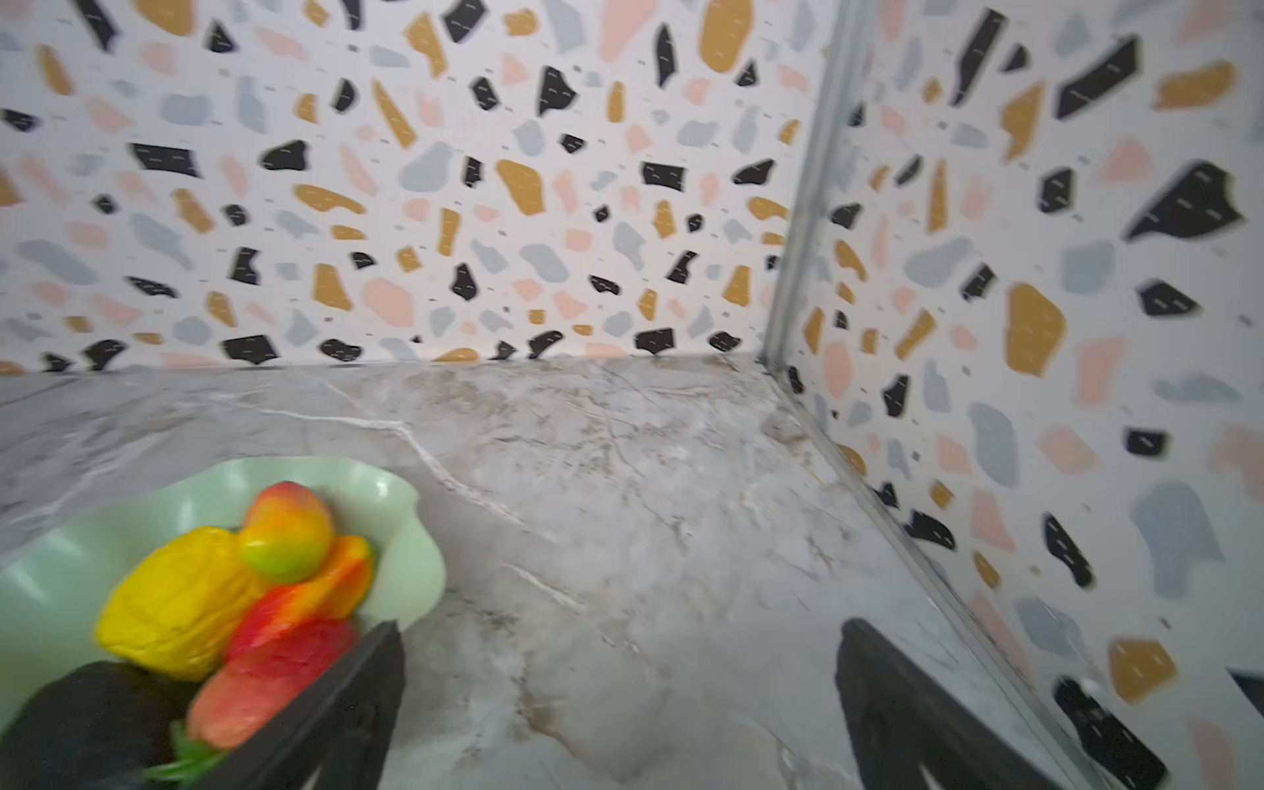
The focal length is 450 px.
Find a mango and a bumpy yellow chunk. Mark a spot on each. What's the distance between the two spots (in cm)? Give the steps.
Mango: pixel (287, 530), depth: about 23.7 cm
Bumpy yellow chunk: pixel (173, 613), depth: about 21.7 cm
Offset in the image plane: about 5.3 cm
Depth offset = 23.7 - 21.7 = 2.0 cm
Straight-line distance = sqrt(offset in the image plane^2 + depth offset^2) = sqrt(5.3^2 + 2.0^2) = 5.7 cm
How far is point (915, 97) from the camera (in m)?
0.401
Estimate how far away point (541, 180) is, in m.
0.491
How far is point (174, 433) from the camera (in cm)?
41.0
